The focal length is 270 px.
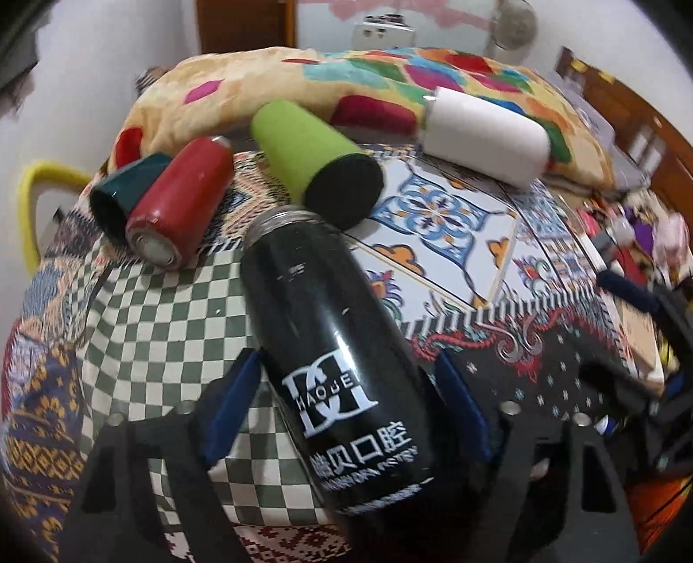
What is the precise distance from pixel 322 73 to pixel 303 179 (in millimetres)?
442

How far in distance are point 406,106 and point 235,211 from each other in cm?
42.6

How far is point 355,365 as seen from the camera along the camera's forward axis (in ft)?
0.302

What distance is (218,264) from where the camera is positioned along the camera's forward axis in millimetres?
189

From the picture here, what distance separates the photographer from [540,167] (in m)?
0.213

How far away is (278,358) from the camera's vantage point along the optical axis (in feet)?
0.340

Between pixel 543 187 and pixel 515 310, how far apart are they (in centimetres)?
22.1

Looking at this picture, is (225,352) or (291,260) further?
(225,352)

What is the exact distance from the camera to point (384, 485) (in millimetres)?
70

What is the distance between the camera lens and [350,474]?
0.247ft

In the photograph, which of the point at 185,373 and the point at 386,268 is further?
the point at 386,268

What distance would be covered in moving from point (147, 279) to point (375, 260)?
184mm

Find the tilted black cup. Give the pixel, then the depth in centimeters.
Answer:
(335,350), 9.5 centimeters

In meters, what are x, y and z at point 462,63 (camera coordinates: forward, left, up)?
(0.692, -0.423, 0.802)

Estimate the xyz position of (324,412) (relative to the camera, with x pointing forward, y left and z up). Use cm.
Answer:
(8.6, 0.8, -4.5)

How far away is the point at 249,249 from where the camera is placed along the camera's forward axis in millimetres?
131

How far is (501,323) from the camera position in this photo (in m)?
0.165

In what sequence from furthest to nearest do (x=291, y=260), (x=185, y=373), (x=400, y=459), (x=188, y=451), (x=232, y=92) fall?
(x=232, y=92)
(x=185, y=373)
(x=291, y=260)
(x=400, y=459)
(x=188, y=451)
